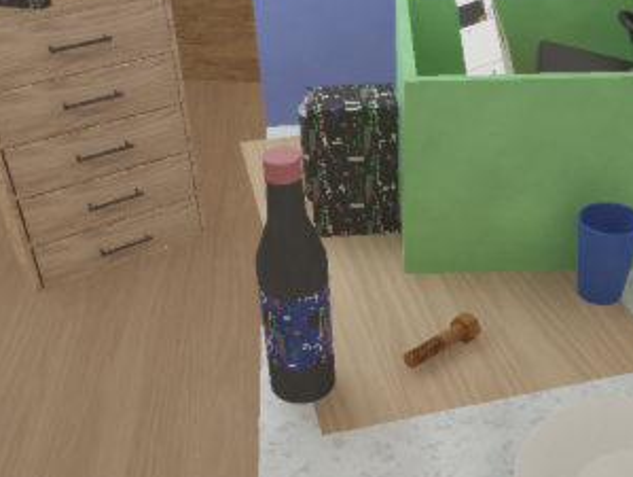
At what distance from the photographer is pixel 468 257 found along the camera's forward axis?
2.932 feet

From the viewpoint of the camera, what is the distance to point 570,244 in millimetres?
878

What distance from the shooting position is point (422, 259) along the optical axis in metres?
0.90

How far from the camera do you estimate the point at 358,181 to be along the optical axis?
94.2 cm

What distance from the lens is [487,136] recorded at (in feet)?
2.68

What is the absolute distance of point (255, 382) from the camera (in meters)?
2.13

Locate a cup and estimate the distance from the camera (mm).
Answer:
(606,251), 796 mm

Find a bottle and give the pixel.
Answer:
[293,287]

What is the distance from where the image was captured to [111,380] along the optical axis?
217.2 cm
